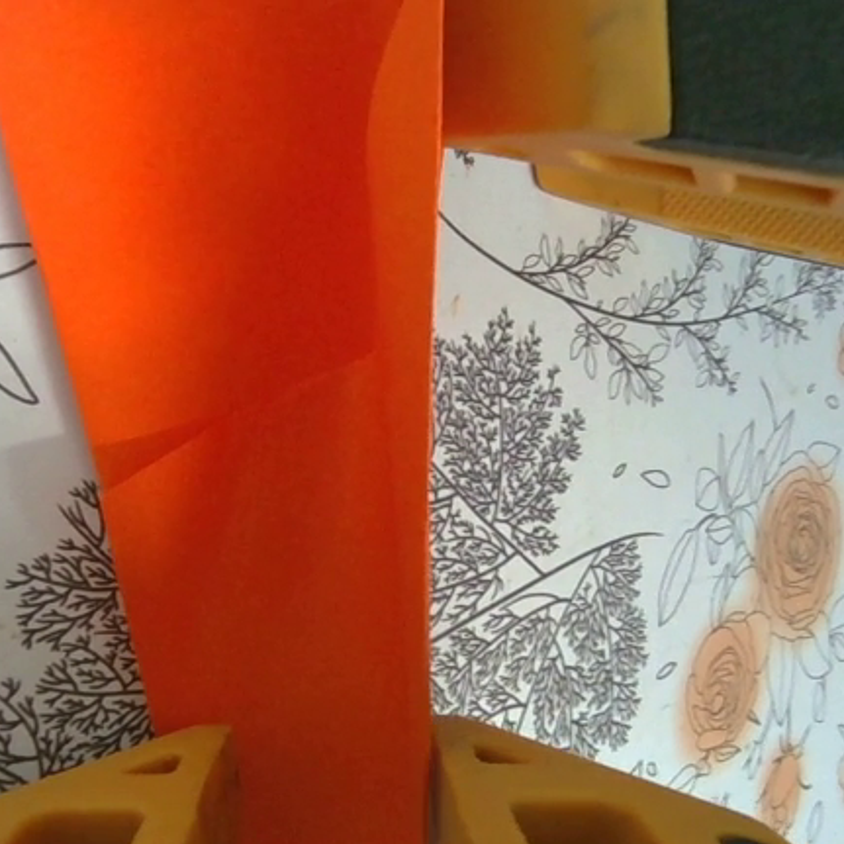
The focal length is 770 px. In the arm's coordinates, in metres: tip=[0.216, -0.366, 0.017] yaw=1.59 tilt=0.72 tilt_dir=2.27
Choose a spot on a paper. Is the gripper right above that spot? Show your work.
Paper: pixel (263, 392)
Where the gripper would land: (326, 757)
Error right in the picture ~ -0.008 m
Error up in the picture ~ 0.043 m
Picture right, in the arm's axes = (cos(yaw), sin(yaw)) = (cos(1.59), sin(1.59)) = (-0.019, 1.000)
Picture up, in the arm's axes = (-sin(yaw), cos(yaw)) = (-1.000, -0.019)
Move = error right * picture right + error up * picture up = -0.008 * (-0.019, 1.000) + 0.043 * (-1.000, -0.019) = (-0.043, -0.009) m
Goal = tip + move = (0.216, -0.366) + (-0.043, -0.009) = (0.173, -0.375) m
Distance to move = sqrt((-0.043)**2 + (-0.009)**2) = 0.044 m
Lined up (within 0.02 m)? 0.044 >= 0.02, so no
